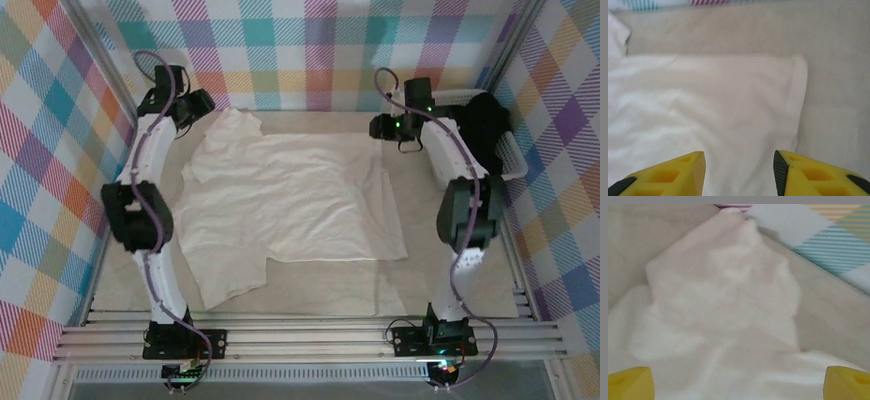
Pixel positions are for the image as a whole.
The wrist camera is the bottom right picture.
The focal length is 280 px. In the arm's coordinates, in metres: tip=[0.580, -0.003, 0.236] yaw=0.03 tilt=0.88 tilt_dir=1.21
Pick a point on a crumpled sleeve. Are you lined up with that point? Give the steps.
Crumpled sleeve: pixel (726, 288)
Going straight down, the gripper lands at: (646, 378)
Gap right in the image ≈ 0.082 m
Gap up in the image ≈ 0.100 m
Image right, in the arm's axes = (cos(yaw), sin(yaw)) = (cos(0.03), sin(0.03)) = (1.000, 0.030)
Image up, in the arm's axes = (-sin(yaw), cos(yaw)) = (-0.030, 1.000)
Move = gap right × image right + gap up × image up = 0.082 × (1.000, 0.030) + 0.100 × (-0.030, 1.000) = (0.079, 0.102) m
New position = tip + move = (0.580, -0.003) + (0.079, 0.102) = (0.659, 0.099) m
Distance to move = √(0.079² + 0.102²) = 0.129 m
Lined up (within 0.02 m)? 0.129 ≥ 0.02, so no
